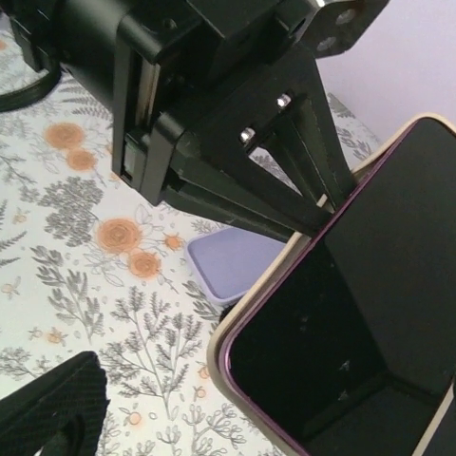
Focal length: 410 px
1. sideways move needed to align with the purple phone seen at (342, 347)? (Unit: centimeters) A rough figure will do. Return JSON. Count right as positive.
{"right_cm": 2}
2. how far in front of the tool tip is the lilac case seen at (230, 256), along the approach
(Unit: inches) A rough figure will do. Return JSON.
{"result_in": 12}
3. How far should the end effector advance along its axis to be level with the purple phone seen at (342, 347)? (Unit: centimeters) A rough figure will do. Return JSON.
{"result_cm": 3}
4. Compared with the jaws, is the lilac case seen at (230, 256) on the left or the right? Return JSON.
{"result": "left"}
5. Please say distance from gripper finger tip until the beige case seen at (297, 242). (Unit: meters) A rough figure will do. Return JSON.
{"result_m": 0.07}
